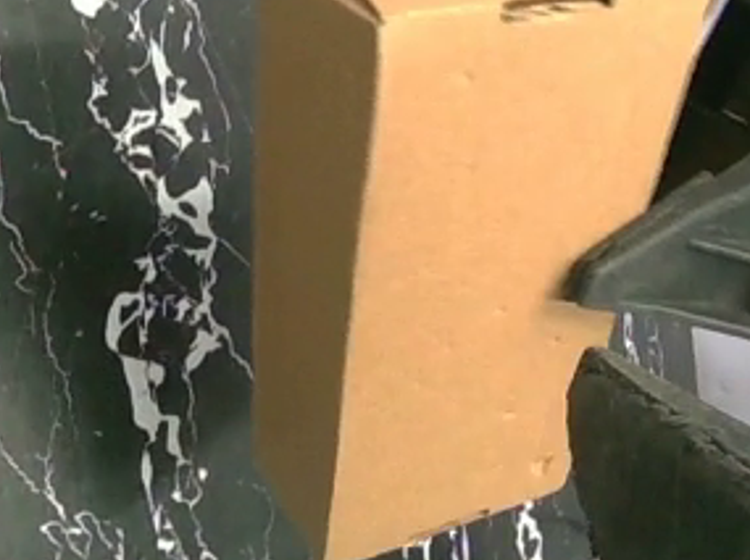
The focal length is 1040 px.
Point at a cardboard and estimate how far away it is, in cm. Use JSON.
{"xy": [477, 67], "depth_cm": 22.9}
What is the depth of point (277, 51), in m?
0.242
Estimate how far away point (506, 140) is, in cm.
24.5
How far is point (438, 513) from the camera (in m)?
0.319
